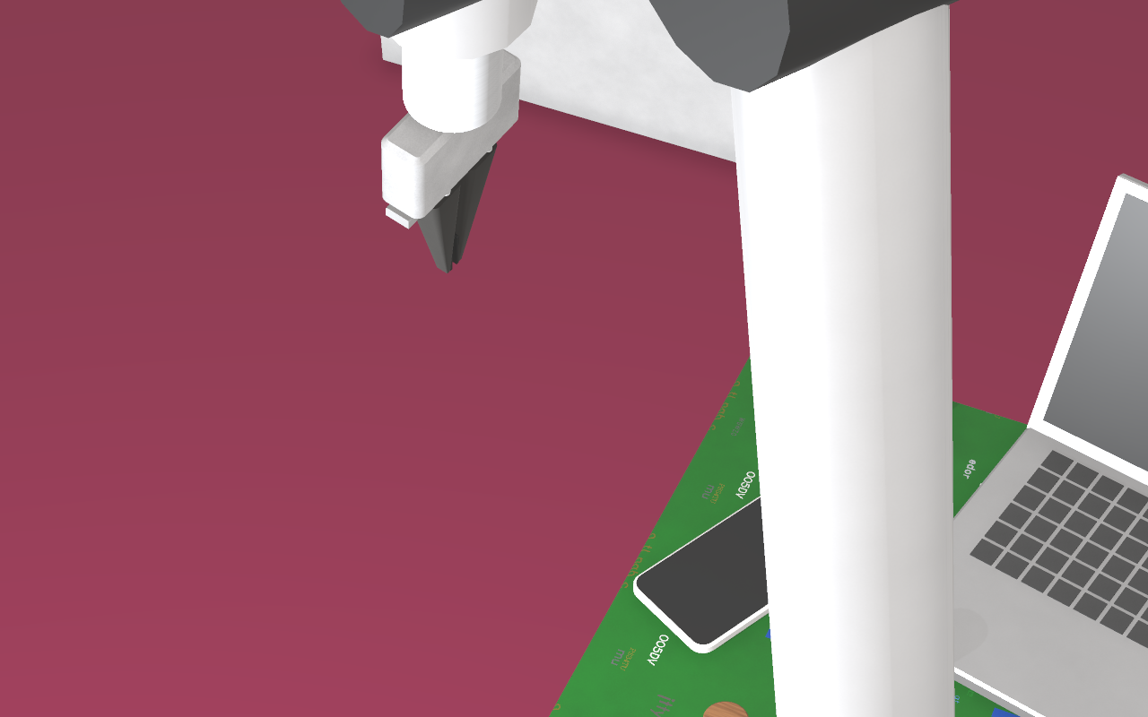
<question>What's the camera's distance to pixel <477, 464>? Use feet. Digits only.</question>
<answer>8.2</answer>
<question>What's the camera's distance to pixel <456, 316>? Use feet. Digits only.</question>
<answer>8.7</answer>
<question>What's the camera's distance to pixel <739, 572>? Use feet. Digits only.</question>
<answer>5.2</answer>
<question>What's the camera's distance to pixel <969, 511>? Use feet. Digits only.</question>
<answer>5.3</answer>
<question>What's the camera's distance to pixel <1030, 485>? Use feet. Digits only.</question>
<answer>5.4</answer>
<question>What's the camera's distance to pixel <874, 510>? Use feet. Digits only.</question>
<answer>3.0</answer>
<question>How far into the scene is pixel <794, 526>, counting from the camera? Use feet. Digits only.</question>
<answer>3.1</answer>
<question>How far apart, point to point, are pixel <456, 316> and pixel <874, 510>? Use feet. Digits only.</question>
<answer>5.7</answer>
